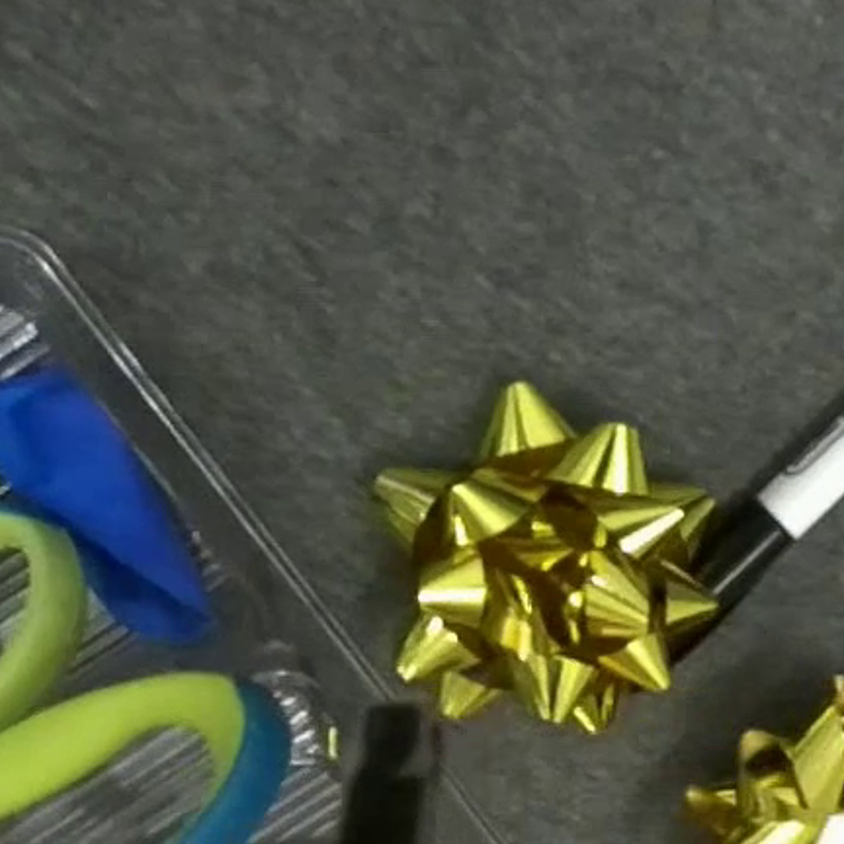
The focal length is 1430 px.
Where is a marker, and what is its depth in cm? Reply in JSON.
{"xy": [766, 524], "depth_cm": 29.3}
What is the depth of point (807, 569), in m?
0.312
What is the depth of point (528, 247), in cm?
26.2
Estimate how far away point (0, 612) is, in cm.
25.1
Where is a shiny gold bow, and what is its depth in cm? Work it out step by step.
Position in the image: (549, 538)
Edge pixels: (540, 396), (552, 722)
Size in pixels = sqrt((552 - 540)^2 + (722 - 396)^2) = 326 px
Physical size: about 6.2 cm
Depth = focal length * physical size / size in pixels = 1430 * 6.2 / 326 = 27.2 cm
